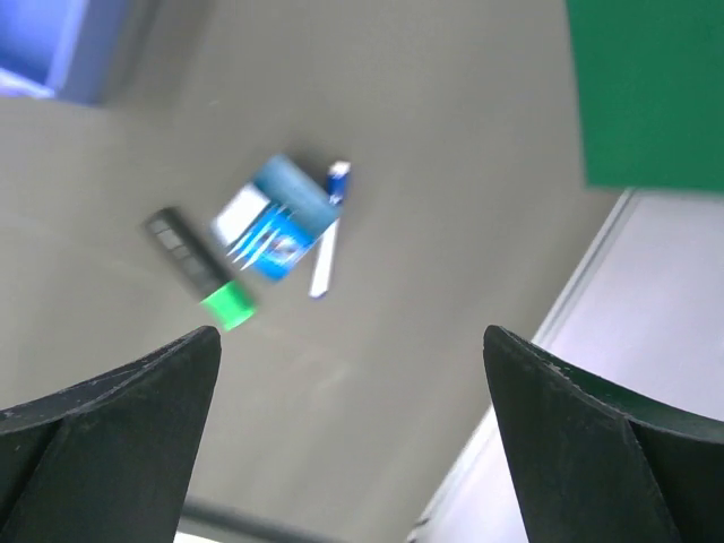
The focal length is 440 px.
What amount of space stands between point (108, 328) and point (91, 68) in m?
0.194

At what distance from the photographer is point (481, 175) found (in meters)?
0.382

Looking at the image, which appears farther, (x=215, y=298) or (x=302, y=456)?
(x=302, y=456)

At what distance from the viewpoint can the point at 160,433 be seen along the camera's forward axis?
10.4cm

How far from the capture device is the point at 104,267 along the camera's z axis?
0.343 metres

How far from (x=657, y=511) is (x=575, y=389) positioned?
0.029m

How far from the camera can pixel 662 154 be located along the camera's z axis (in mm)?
306

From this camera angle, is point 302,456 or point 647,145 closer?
point 647,145

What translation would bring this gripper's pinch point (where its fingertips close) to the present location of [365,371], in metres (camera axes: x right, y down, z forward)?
(0.007, 0.069, 0.261)

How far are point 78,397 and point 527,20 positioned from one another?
1.315ft

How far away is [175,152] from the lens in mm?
331

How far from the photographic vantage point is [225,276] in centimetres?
35.3

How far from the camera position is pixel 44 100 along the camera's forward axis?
1.005ft

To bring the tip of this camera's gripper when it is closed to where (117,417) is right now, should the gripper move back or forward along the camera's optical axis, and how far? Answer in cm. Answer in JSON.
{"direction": "back", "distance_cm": 6.4}

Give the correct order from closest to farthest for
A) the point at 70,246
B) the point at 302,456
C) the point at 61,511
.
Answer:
1. the point at 61,511
2. the point at 70,246
3. the point at 302,456

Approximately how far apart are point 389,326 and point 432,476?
0.178 metres

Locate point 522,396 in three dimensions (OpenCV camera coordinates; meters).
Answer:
(0.042, 0.032, 0.115)

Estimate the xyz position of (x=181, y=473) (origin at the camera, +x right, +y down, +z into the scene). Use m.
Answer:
(-0.048, 0.052, 0.116)

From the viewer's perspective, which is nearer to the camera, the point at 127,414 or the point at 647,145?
the point at 127,414

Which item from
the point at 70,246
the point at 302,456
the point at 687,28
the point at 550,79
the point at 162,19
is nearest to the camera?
the point at 687,28

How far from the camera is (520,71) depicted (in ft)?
1.195

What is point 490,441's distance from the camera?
46.0cm

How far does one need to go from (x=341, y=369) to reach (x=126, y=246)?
20.6cm

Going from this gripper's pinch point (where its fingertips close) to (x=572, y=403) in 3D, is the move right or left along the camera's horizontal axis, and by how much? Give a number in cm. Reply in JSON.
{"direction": "right", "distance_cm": 4.6}

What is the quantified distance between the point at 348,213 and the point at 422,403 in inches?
7.84

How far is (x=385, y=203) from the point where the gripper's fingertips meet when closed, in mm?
238

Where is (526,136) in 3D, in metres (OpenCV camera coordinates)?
(0.142, -0.120, 0.380)
